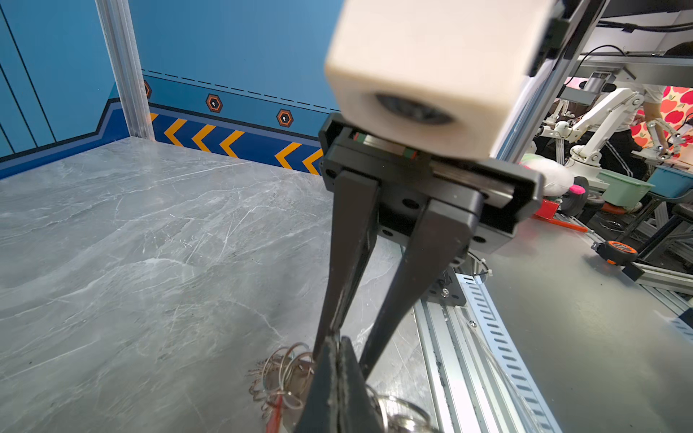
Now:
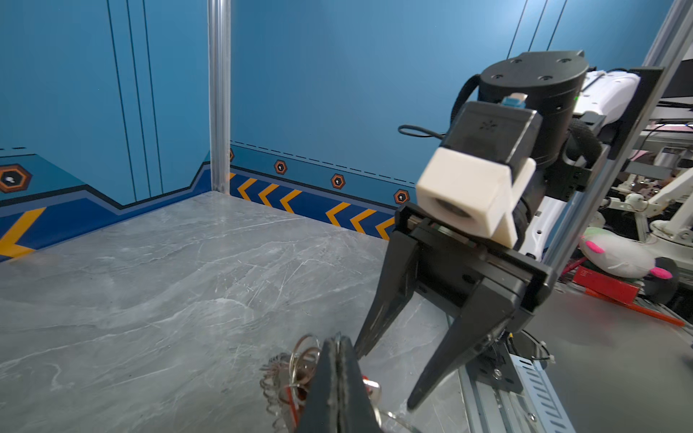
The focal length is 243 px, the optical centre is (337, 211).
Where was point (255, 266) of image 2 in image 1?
[193, 218]
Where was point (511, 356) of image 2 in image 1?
[457, 275]
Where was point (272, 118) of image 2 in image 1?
[193, 38]
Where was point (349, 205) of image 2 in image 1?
[301, 145]
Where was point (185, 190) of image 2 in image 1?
[90, 136]
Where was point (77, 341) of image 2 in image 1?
out of view
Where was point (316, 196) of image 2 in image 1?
[261, 137]
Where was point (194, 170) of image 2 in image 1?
[98, 110]
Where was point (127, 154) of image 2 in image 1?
out of view
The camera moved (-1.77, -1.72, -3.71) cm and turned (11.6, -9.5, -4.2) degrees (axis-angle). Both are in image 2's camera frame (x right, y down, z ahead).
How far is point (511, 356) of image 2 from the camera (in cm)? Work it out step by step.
Same point in image 1: (457, 275)
Lens distortion: small, but non-square pixels can throw off triangulation
Estimated depth ~ 38.7 cm
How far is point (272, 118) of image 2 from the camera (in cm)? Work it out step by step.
Same point in image 1: (193, 38)
Lens distortion: small, but non-square pixels can throw off triangulation
Estimated depth ~ 74.9 cm
